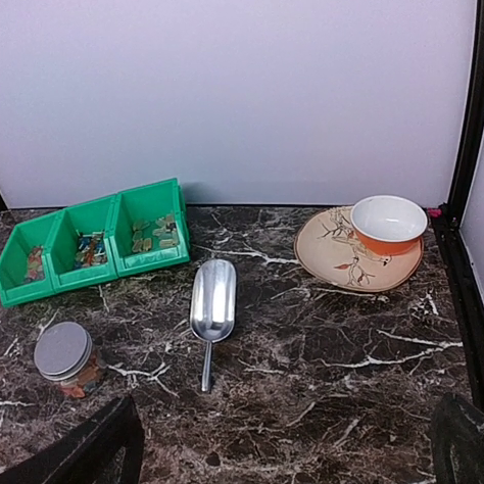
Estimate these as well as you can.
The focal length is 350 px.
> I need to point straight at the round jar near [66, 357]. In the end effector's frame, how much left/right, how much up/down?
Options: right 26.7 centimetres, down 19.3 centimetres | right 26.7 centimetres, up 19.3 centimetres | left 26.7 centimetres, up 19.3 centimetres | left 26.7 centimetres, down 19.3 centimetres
left 26.7 centimetres, down 19.3 centimetres
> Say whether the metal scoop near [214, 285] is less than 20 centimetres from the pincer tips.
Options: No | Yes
No
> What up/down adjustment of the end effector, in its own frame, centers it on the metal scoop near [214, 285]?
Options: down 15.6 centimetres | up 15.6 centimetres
down 15.6 centimetres
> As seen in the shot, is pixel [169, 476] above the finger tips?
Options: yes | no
no
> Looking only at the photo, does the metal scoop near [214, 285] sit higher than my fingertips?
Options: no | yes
yes
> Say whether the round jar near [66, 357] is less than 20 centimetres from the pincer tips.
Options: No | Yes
No
